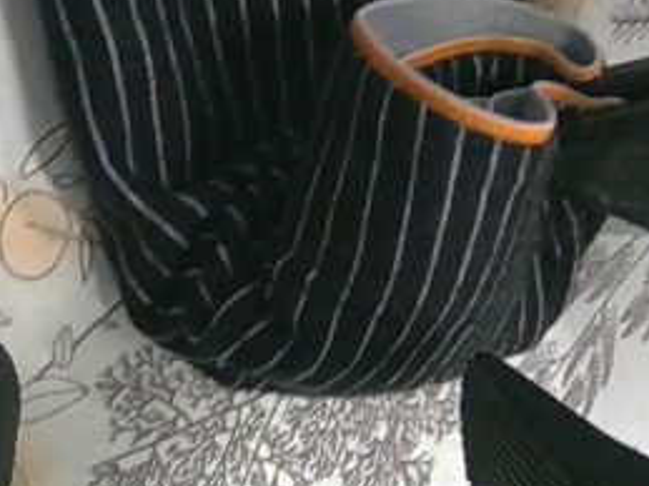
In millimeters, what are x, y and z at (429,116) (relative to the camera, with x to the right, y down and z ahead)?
(14, -17, 148)

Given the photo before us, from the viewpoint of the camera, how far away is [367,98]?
0.150 metres

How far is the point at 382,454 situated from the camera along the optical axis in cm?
20.0

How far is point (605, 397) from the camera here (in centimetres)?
24.1

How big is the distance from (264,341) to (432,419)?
0.060m

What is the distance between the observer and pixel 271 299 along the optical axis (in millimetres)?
157

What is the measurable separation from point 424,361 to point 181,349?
0.120 ft

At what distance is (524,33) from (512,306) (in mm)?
46

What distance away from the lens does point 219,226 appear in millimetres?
160

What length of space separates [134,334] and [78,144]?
3.1cm

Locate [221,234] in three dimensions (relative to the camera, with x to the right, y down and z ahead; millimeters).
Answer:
(-16, -1, 159)

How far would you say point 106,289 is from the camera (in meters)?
0.160

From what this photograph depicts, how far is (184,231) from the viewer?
15.8 cm

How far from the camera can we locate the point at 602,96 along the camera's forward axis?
0.608 ft

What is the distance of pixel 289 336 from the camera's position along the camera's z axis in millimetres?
157

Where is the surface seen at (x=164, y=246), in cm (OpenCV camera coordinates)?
(-2.4, 0.1, 15.7)

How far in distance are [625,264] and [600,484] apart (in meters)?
0.149
